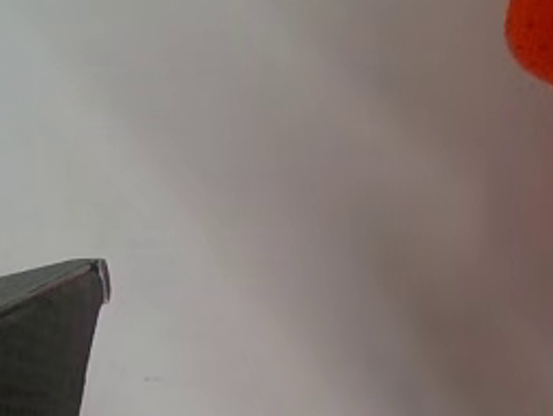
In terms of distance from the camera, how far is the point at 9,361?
0.249ft

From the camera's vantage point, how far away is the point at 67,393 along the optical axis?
9.1 cm

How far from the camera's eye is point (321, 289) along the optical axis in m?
0.18

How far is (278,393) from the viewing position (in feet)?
0.55

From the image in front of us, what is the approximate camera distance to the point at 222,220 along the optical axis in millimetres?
197

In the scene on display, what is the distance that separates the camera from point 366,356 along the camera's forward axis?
0.551 feet

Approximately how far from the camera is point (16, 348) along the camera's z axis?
0.08 meters
